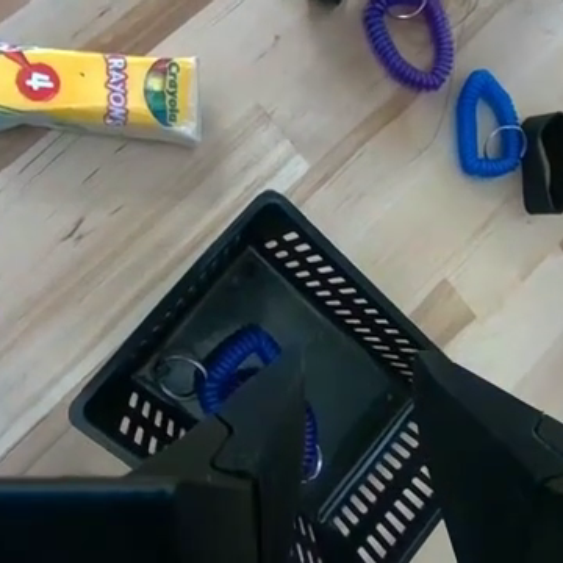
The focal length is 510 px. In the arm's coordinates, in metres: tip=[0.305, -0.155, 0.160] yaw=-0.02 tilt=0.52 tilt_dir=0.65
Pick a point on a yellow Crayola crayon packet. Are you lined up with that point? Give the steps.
Yellow Crayola crayon packet: pixel (99, 93)
Where the gripper would land: (207, 317)
Gap right in the picture ~ -0.048 m
Gap up in the picture ~ 0.094 m
Picture right, in the arm's axes = (cos(yaw), sin(yaw)) = (cos(-0.02), sin(-0.02)) = (1.000, -0.020)
Picture up, in the arm's axes = (-sin(yaw), cos(yaw)) = (0.020, 1.000)
Move = gap right * picture right + gap up * picture up = -0.048 * (1.000, -0.020) + 0.094 * (0.020, 1.000) = (-0.046, 0.095) m
New position = tip + move = (0.305, -0.155) + (-0.046, 0.095) = (0.259, -0.060) m
Distance to move = sqrt((-0.046)**2 + 0.095**2) = 0.106 m
Lined up (within 0.02 m)? 0.106 >= 0.02, so no
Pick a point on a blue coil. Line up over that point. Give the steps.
Blue coil: pixel (482, 88)
Where the gripper would land: (207, 317)
Gap right in the picture ~ 0.146 m
Gap up in the picture ~ 0.121 m
Picture right, in the arm's axes = (cos(yaw), sin(yaw)) = (cos(-0.02), sin(-0.02)) = (1.000, -0.020)
Picture up, in the arm's axes = (-sin(yaw), cos(yaw)) = (0.020, 1.000)
Move = gap right * picture right + gap up * picture up = 0.146 * (1.000, -0.020) + 0.121 * (0.020, 1.000) = (0.148, 0.118) m
New position = tip + move = (0.305, -0.155) + (0.148, 0.118) = (0.453, -0.037) m
Distance to move = sqrt(0.148**2 + 0.118**2) = 0.189 m
Lined up before the move (within 0.02 m)? 0.189 >= 0.02, so no
